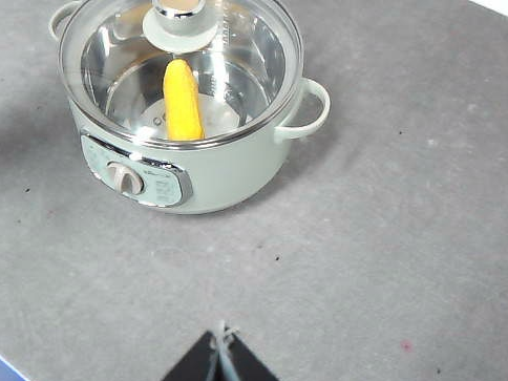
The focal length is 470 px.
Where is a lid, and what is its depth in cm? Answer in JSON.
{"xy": [236, 47], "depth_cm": 53.6}
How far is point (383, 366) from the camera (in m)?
0.474
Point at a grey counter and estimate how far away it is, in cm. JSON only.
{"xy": [383, 263], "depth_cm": 52.2}
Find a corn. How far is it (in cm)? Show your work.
Pixel: (182, 100)
Endpoints: (165, 102), (199, 97)
Size in the image = √((199 − 165)² + (102 − 97)²) = 34 px
True size ≈ 3.8 cm
Distance from the camera = focal length × true size / size in the image = 470 × 3.8 / 34 = 52.5 cm
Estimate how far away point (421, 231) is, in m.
0.540
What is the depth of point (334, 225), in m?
0.543
